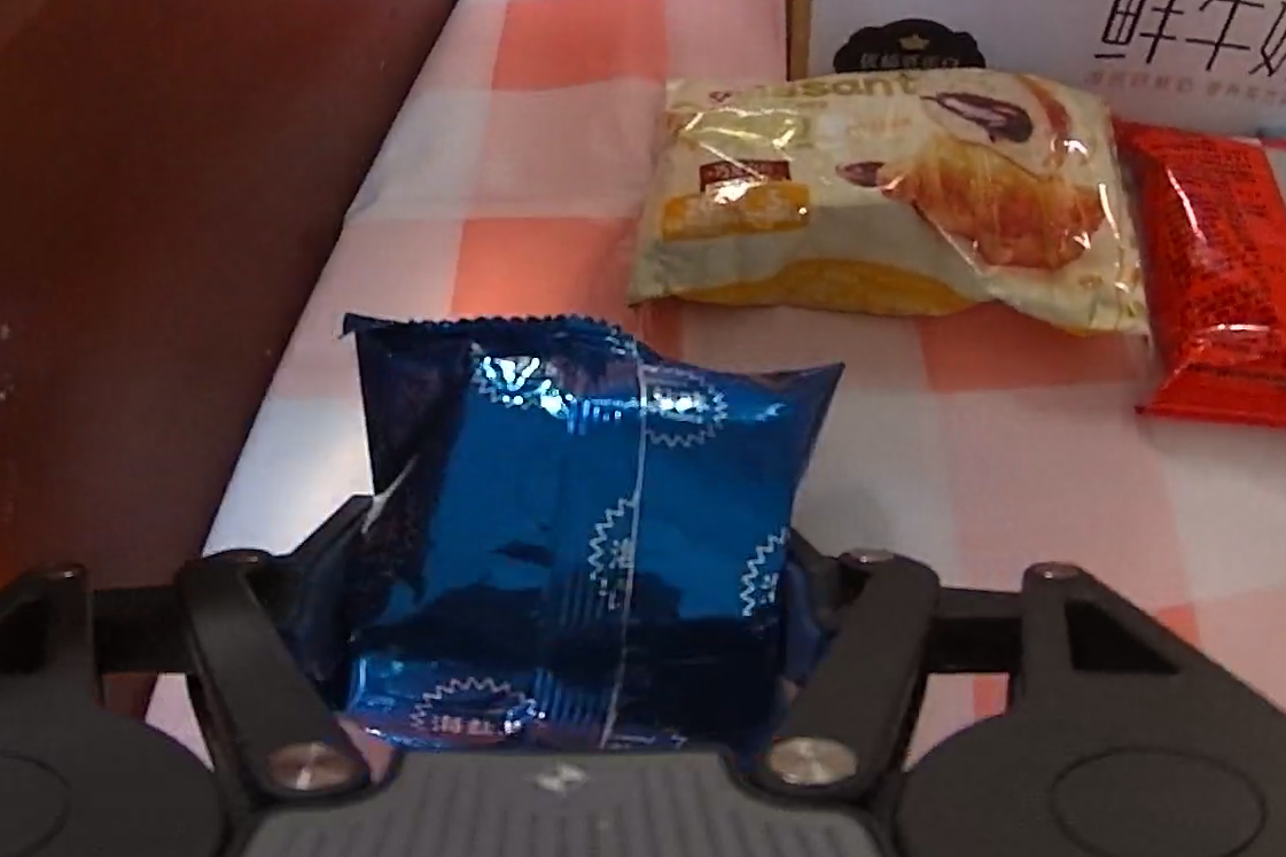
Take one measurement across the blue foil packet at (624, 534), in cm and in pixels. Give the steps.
Actual span ≈ 5.9 cm
Edge pixels: (362, 531), (789, 537)
Span in pixels = √((789 - 362)² + (537 - 531)²) = 427 px
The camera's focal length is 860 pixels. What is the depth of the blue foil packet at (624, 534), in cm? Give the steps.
Depth = focal length · actual span / span in pixels = 860 · 5.9 / 427 = 11.9 cm
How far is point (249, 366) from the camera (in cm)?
19.2
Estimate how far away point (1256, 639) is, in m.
0.129
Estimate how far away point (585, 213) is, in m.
0.221
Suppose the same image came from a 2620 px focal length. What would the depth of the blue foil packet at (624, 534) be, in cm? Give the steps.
Depth = focal length · actual span / span in pixels = 2620 · 5.9 / 427 = 36.2 cm
